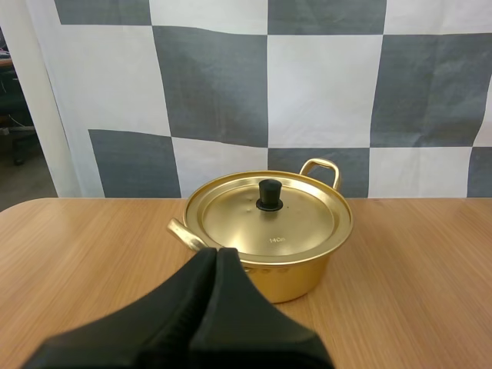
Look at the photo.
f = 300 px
> I'm about to grab the knob. How wide is it? Roughly is fine. Tell me briefly.
Looks like 0.02 m.
> Where along the depth axis is the knob, counting from the camera? Roughly is fine. Tell me briefly.
Maybe 0.29 m.
> Estimate the actual length of the knob. Roughly is fine. Answer in a sentence.
It's 0.03 m long.
> How far into the scene is the pot, counting from the camera? Roughly is fine. Tell me briefly.
0.24 m or so.
